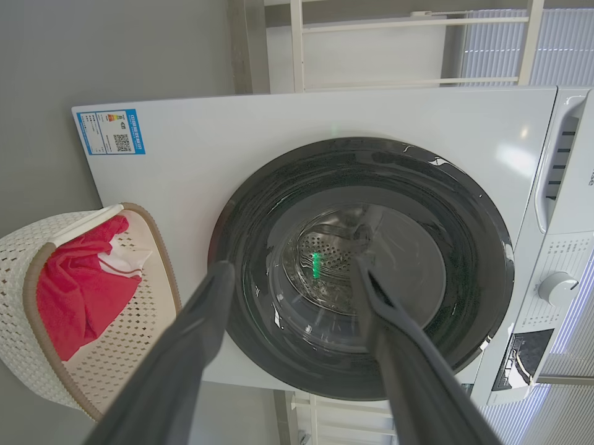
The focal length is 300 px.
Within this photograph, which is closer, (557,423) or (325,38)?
(325,38)

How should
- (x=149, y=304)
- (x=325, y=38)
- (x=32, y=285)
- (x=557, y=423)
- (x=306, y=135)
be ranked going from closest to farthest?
(x=32, y=285), (x=306, y=135), (x=149, y=304), (x=325, y=38), (x=557, y=423)

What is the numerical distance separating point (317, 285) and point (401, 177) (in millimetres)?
263

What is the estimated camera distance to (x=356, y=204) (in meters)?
0.45

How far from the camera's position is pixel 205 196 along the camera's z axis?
0.47 m

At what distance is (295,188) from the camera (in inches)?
16.51

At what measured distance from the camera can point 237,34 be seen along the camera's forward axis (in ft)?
2.71

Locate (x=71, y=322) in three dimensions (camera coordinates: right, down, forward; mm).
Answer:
(-272, 121, 368)

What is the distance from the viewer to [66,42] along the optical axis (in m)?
0.45

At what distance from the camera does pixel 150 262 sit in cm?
51.9

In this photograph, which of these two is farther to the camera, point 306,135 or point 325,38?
point 325,38

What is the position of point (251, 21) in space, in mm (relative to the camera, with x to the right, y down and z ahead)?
(-127, -562, 832)

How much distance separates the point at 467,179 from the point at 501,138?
76 millimetres

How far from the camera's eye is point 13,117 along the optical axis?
38.2 cm

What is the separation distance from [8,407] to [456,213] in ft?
2.12

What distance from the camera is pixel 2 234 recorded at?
0.38 meters

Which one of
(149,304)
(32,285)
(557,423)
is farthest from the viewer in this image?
(557,423)

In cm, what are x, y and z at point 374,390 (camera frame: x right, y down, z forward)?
(13.4, 29.1, 53.4)

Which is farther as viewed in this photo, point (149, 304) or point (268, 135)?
point (149, 304)

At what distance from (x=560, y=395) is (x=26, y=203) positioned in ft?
6.55

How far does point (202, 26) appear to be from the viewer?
804mm

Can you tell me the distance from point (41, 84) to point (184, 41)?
16.33 inches

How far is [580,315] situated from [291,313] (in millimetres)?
1405
